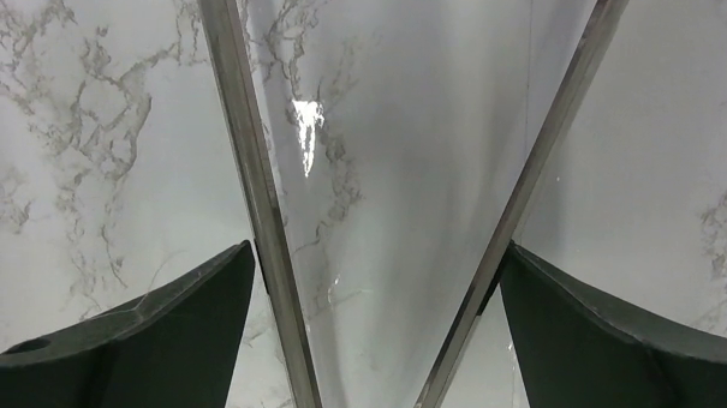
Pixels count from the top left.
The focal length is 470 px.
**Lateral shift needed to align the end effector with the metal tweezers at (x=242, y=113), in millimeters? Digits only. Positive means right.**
-43

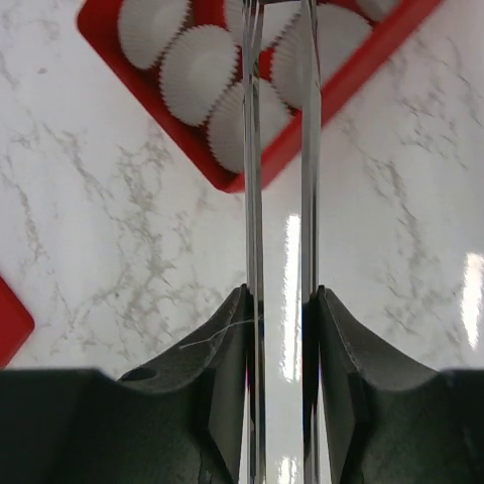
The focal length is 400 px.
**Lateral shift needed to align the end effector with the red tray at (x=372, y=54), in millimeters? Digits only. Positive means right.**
61

